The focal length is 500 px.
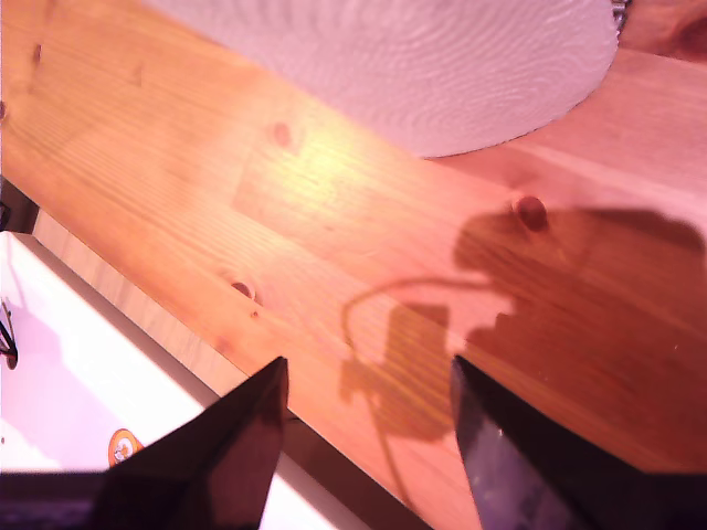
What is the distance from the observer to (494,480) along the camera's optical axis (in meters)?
0.100

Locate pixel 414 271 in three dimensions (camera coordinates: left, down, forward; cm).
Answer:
(-2.7, 0.2, 24.8)

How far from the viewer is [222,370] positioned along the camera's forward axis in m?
0.318

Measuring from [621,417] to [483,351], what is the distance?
0.059 metres

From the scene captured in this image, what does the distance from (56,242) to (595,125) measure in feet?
1.406

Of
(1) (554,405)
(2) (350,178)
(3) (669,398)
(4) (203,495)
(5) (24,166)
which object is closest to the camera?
(4) (203,495)

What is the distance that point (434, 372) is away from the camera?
23.9 centimetres

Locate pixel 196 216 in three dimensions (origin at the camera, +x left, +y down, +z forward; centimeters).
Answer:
(11.1, -3.4, 33.8)

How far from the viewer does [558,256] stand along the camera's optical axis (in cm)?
21.4

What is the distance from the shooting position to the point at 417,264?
0.248 metres

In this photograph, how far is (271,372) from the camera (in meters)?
0.119

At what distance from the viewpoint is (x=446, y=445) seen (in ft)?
0.765

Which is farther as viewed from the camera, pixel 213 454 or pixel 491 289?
pixel 491 289

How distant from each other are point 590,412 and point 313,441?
145mm

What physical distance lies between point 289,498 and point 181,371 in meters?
0.121

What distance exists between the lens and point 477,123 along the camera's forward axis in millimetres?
197

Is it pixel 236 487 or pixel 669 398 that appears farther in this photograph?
pixel 669 398
